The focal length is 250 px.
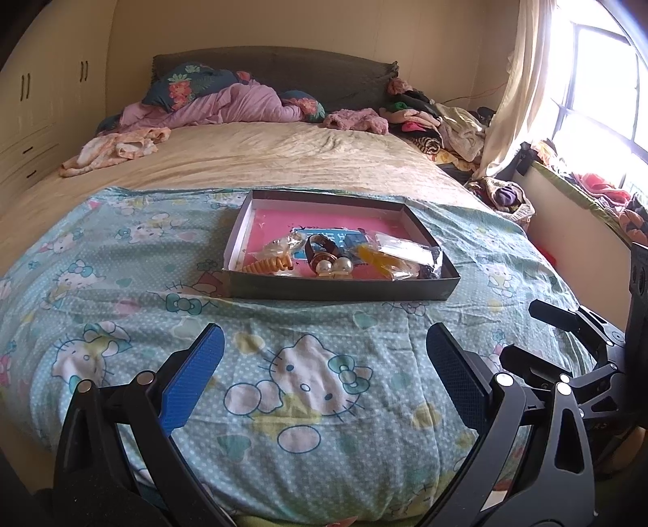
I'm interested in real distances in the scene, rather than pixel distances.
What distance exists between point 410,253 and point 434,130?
5.391 ft

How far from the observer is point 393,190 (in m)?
0.65

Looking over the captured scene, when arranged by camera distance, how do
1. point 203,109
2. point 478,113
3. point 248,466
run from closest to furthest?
point 248,466
point 203,109
point 478,113

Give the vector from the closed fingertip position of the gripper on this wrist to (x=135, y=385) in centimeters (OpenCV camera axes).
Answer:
(-6.1, 0.6, -7.5)

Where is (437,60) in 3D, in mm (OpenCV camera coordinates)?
(1115, -1944, 1681)

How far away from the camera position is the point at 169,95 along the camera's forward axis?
92.1 cm

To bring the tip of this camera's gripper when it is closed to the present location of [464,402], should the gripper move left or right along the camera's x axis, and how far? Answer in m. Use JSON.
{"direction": "right", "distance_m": 0.050}

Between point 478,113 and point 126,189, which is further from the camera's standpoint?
point 478,113

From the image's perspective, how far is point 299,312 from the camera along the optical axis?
25.0 centimetres

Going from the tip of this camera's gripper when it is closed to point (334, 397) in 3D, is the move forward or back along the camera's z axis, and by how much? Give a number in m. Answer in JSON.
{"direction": "forward", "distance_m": 0.073}

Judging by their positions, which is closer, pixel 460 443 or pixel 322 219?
pixel 460 443

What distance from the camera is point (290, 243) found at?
0.31 m

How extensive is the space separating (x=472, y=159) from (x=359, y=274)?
170.9cm

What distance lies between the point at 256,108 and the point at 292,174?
961mm

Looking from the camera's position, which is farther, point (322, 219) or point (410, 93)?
point (410, 93)

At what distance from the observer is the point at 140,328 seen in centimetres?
19.5

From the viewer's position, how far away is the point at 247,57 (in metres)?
1.47

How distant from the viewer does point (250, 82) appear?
1.44m

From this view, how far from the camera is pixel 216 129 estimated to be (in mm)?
1067

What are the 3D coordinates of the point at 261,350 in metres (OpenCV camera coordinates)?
(-0.060, 0.089, 0.226)

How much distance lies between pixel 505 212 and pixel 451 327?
1.47 m

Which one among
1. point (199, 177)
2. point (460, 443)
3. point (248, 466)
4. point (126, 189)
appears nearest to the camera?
point (248, 466)

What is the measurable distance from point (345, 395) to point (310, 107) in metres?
1.59

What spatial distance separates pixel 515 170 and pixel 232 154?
2.05 meters

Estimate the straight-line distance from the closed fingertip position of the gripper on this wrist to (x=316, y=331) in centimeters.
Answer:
12.8

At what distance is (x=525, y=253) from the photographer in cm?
47.4

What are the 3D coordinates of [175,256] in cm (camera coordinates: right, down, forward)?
(-20.9, -0.3, 30.7)
